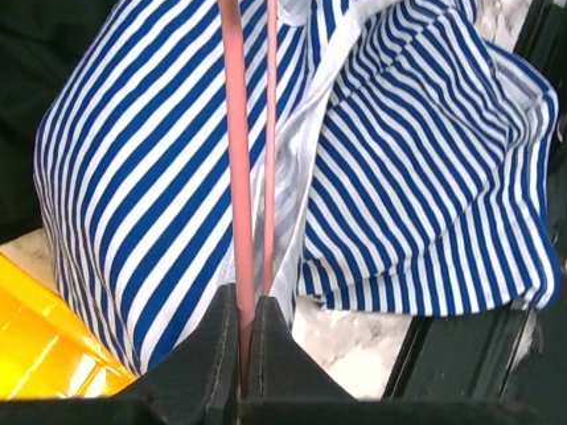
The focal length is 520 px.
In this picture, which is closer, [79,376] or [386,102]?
[79,376]

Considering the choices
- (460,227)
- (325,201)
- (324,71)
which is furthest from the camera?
(460,227)

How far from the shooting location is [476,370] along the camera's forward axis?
0.33 m

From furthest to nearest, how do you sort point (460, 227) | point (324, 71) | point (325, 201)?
point (460, 227) > point (325, 201) > point (324, 71)

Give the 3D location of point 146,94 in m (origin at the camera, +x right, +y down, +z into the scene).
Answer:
(-0.059, -0.051, 0.225)

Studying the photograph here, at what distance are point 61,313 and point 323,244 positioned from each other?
14.1cm

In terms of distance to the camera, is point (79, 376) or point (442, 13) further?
point (442, 13)

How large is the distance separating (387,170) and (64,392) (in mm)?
225

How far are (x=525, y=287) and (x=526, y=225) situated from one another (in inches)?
1.68

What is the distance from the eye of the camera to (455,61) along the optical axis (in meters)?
0.34

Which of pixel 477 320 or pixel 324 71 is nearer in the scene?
pixel 324 71

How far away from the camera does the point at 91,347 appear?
0.796ft

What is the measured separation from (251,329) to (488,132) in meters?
0.27

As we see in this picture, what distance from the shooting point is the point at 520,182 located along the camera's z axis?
353 mm

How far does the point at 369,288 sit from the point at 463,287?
0.06m

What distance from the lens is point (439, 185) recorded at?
1.022ft

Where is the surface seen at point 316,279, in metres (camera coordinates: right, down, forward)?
(0.020, 0.040, 0.307)

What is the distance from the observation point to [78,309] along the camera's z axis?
23.5 cm

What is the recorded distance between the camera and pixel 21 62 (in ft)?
0.88

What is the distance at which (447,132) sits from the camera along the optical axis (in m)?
0.32

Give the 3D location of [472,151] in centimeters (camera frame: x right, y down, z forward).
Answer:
(11.6, -3.7, 32.0)

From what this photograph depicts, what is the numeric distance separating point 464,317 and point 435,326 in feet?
0.07

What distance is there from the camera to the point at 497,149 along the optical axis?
1.067ft
